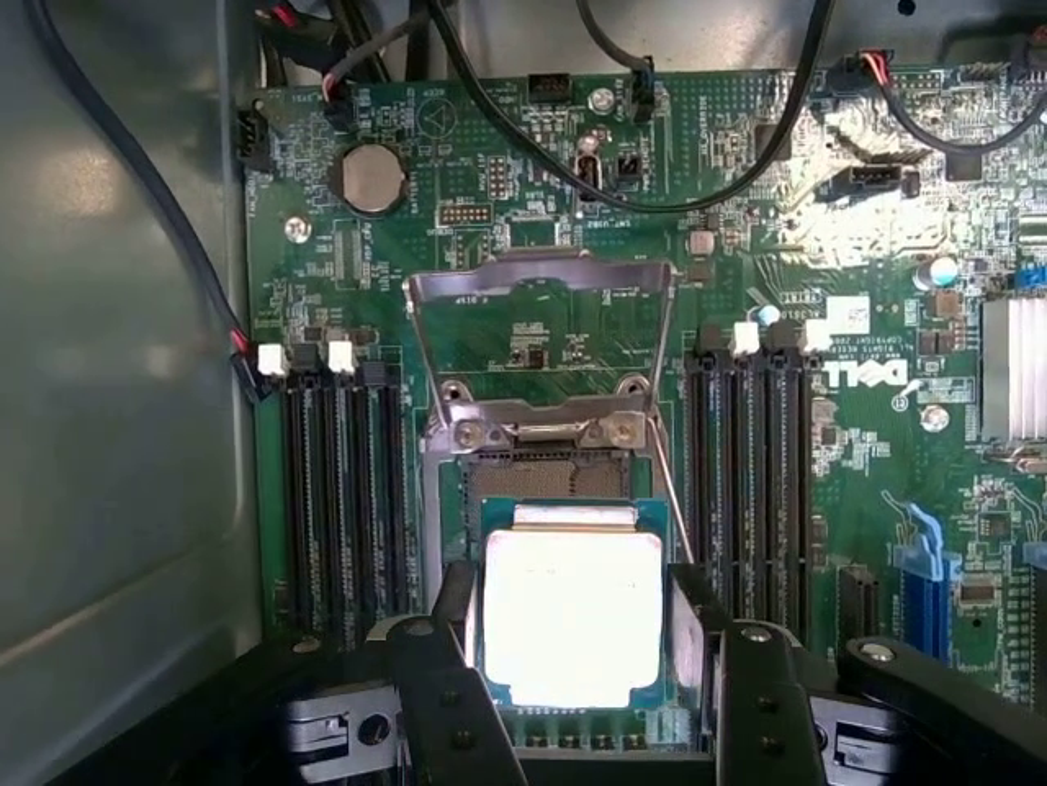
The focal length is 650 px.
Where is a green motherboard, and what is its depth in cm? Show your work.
Pixel: (841, 238)
Edges: (285, 388), (982, 388)
Span in pixels = 982 − 285 = 697 px
Physical span ≈ 21.4 cm
Depth = focal length × physical span ÷ span in pixels = 650 × 21.4 ÷ 697 = 20.0 cm
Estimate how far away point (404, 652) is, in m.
0.100
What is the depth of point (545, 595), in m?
0.141
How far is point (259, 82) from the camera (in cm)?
20.1
